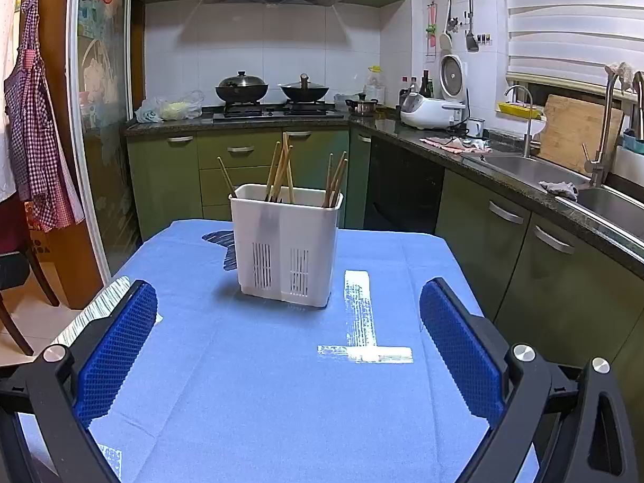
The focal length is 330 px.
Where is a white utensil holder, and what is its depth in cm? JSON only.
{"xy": [285, 243], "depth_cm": 42.3}
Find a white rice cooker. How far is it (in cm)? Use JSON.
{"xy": [420, 112], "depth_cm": 148.4}
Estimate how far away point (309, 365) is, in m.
0.35
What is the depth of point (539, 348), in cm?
58.4
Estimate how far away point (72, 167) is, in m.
1.10
